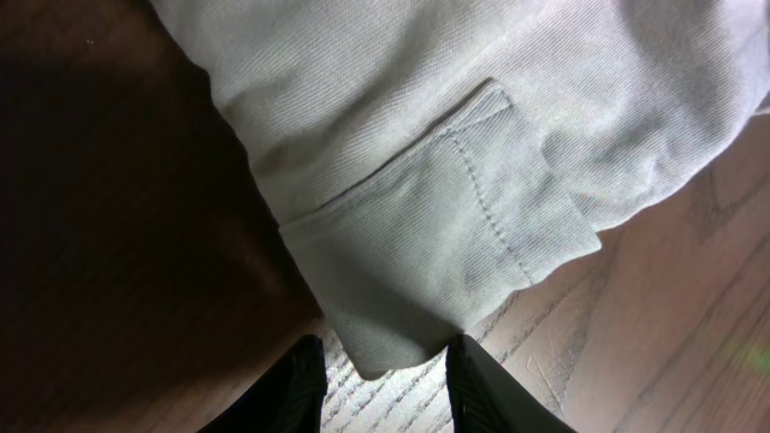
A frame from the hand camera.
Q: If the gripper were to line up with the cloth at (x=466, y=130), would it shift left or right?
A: Right.
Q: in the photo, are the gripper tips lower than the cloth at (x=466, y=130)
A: Yes.
